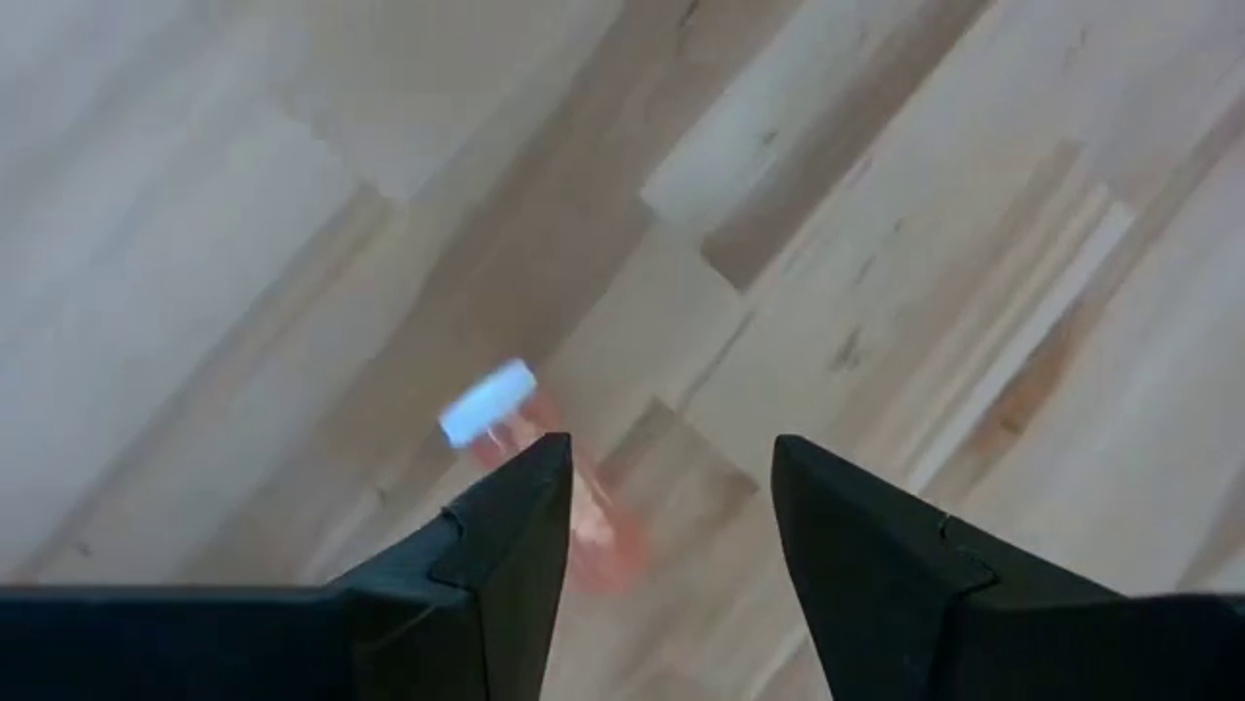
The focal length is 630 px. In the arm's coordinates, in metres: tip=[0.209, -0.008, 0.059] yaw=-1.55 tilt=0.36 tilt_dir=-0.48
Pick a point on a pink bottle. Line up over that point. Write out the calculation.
Pink bottle: at (502, 411)
Where the gripper would land: (617, 413)
Error right in the image ≈ -0.033 m
Error up in the image ≈ 0.002 m
Image right, in the arm's axes = (cos(yaw), sin(yaw)) = (cos(-1.55), sin(-1.55)) = (0.021, -1.000)
Image up, in the arm's axes = (-sin(yaw), cos(yaw)) = (1.000, 0.021)
Move = error right × image right + error up × image up = -0.033 × (0.021, -1.000) + 0.002 × (1.000, 0.021) = (0.001, 0.033) m
Goal = tip + move = (0.209, -0.008) + (0.001, 0.033) = (0.210, 0.025) m
Length of the move = √(0.001² + 0.033²) = 0.033 m
Lined up before the move (within 0.02 m)? 0.033 ≥ 0.02, so no
